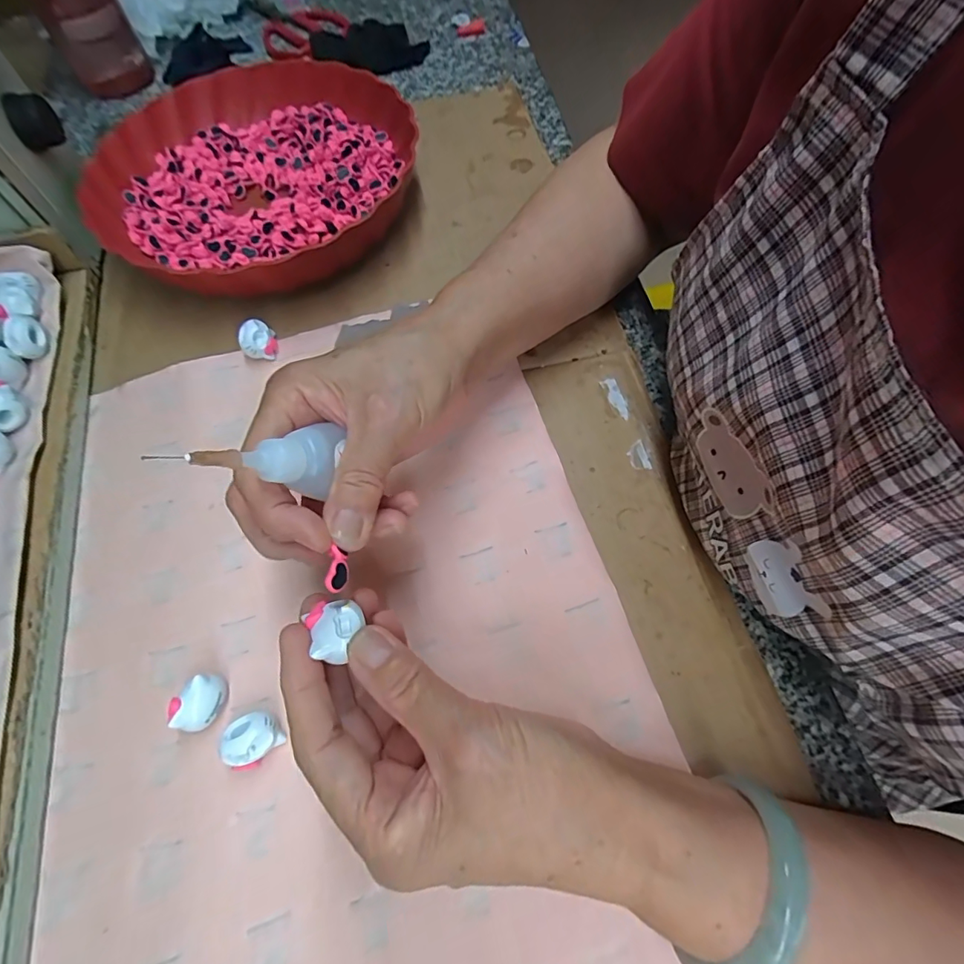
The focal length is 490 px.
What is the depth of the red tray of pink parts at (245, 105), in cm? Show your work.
Edge pixels: (75, 194), (418, 136)
True size ≈ 27.1 cm
Size in the image = √((418 - 75)² + (194 - 136)²) = 348 px
Depth = focal length · true size / size in the image = 490 · 27.1 / 348 = 38.2 cm
